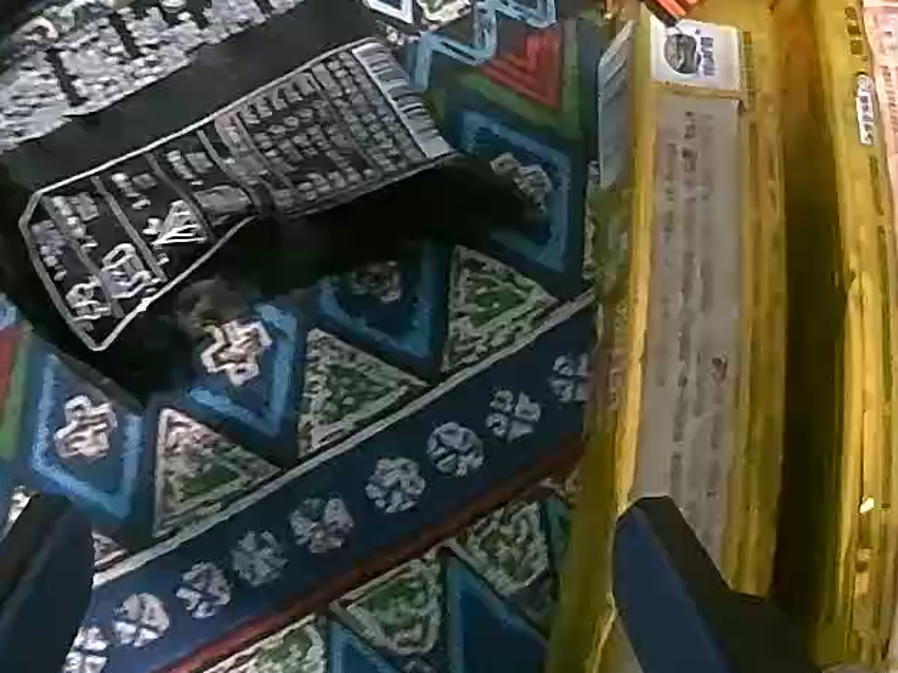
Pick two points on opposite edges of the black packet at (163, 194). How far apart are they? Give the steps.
True size ~ 9.0 cm
Opposite edges: (20, 308), (377, 27)
Size in pixels = sqrt((377 - 20)**2 + (308 - 27)**2) = 454 px
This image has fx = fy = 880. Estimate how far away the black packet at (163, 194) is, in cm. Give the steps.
Depth = focal length * true size / size in pixels = 880 * 9.0 / 454 = 17.4 cm
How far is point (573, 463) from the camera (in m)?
0.17
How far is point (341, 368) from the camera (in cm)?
18.0
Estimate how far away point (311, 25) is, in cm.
17.3
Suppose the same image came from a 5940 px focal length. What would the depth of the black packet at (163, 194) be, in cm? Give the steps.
Depth = focal length * true size / size in pixels = 5940 * 9.0 / 454 = 117.8 cm
